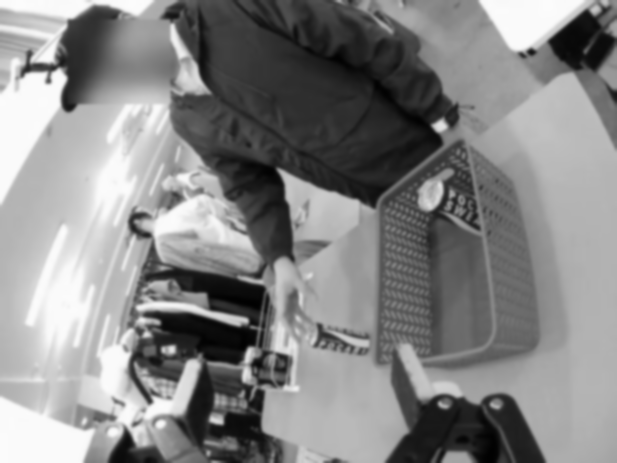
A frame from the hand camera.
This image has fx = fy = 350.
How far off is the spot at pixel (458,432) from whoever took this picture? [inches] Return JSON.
{"estimate_in": 3.4}
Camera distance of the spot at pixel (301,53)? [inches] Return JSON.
{"estimate_in": 20.2}
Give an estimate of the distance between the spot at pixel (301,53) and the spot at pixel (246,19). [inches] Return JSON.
{"estimate_in": 4.2}
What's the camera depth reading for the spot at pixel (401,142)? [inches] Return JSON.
{"estimate_in": 24.6}
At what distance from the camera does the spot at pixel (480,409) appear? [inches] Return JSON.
{"estimate_in": 3.5}
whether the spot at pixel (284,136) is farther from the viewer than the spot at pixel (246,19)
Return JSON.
{"estimate": true}
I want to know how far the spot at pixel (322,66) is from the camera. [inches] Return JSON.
{"estimate_in": 20.9}
